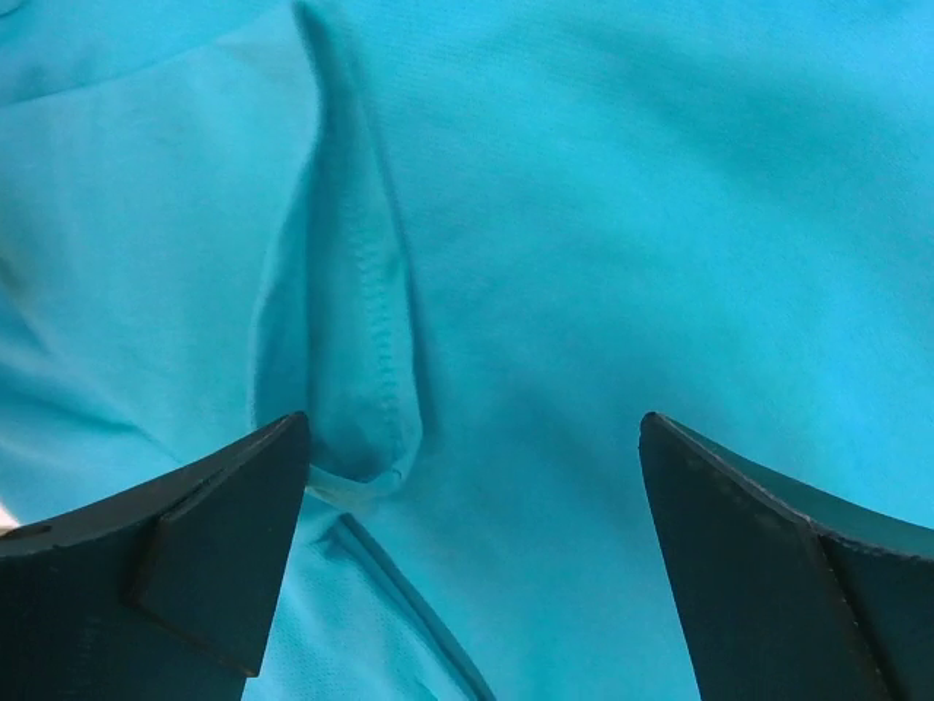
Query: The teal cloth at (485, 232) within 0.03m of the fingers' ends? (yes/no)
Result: no
